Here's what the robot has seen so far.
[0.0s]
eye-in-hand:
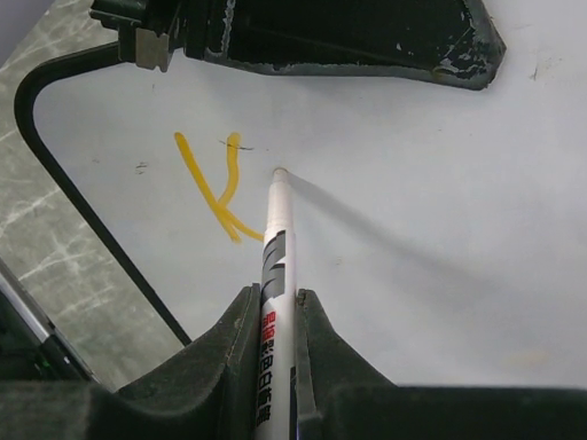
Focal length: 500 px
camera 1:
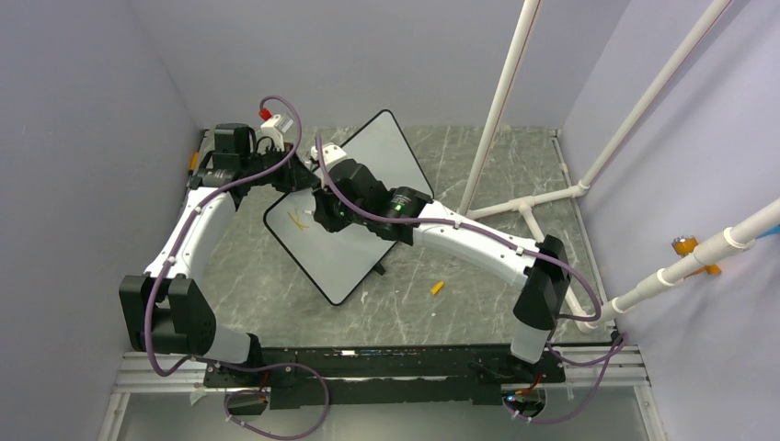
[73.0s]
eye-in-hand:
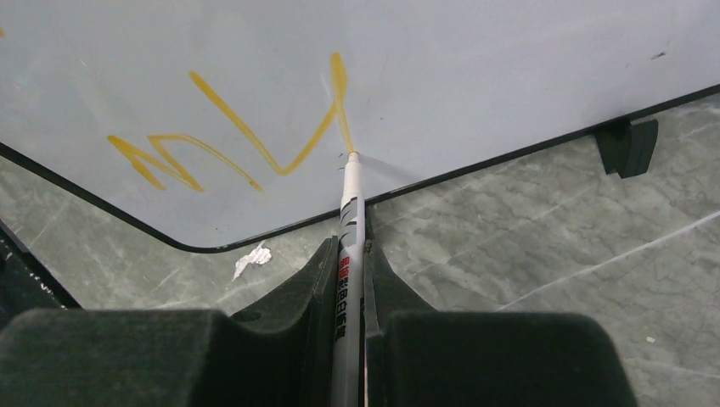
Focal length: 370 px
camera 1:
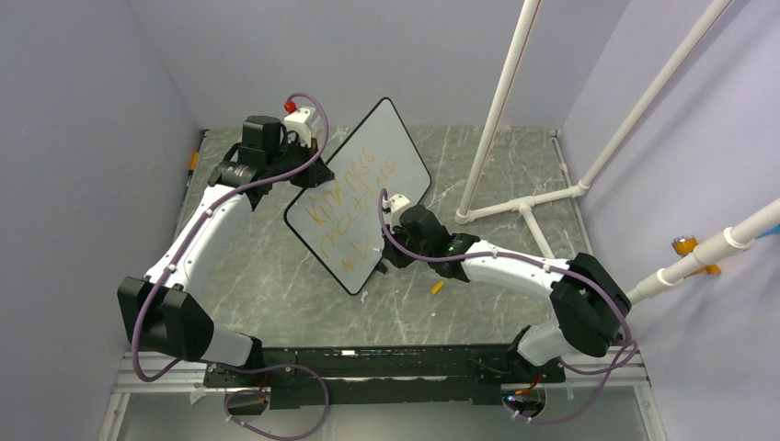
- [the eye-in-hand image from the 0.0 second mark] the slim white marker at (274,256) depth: 15 cm
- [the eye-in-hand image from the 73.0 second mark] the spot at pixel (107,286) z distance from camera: 27 cm
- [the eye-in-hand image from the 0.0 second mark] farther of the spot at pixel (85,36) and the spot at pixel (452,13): the spot at pixel (85,36)
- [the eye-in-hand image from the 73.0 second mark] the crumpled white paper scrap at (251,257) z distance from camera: 25 cm
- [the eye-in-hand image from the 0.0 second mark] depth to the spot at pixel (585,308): 23 cm
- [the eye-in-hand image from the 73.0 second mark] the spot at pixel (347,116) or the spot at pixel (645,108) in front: the spot at pixel (347,116)
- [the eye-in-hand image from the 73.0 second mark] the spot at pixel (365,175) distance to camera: 20 cm
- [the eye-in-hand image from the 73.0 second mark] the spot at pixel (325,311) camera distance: 9 cm
